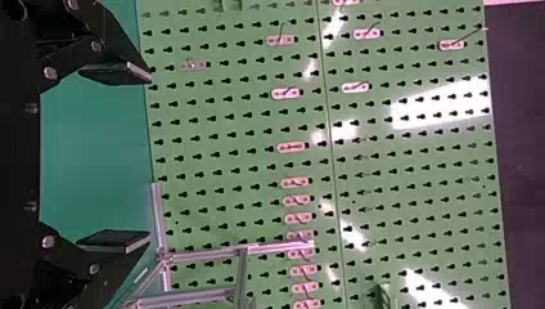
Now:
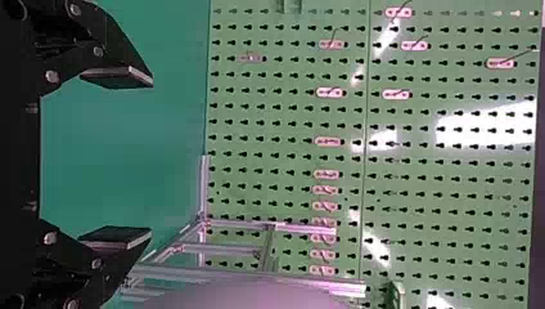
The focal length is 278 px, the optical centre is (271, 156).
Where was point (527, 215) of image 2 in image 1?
[496, 193]
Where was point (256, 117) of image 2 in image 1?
[208, 131]
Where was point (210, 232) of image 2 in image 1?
[174, 268]
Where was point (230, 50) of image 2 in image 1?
[168, 59]
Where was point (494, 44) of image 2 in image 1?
[443, 26]
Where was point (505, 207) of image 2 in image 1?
[476, 189]
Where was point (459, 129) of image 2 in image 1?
[422, 116]
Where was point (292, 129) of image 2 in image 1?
[250, 139]
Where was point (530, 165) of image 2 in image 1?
[492, 143]
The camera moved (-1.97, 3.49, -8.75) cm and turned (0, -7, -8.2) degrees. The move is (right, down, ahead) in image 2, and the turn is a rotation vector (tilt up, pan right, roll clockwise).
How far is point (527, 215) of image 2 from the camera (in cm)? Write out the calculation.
Match in image 1: (496, 193)
Lens distortion: small
With the camera's turn undone = (496, 193) rotated by (0, 7, 8.2) degrees = (550, 235)
Shift in x = 550 − 527 = 23 px
Pixels from centre = 550 − 271 = 279 px
Depth = (focal length × move right − pixels from centre × move ahead) / shift = (278 × (-1.97) − 279 × (-8.75)) / 23 = (-547.66 − (-2441.25)) / 23 = 1893.59 / 23 = 82.3 cm
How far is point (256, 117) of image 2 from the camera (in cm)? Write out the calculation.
Match in image 1: (208, 131)
Lens distortion: small
With the camera's turn undone = (208, 131) rotated by (0, 7, 8.2) degrees = (247, 125)
Shift in x = 247 − 256 = -9 px, too small to triangulate
Estimated depth ≈ 86.5 cm
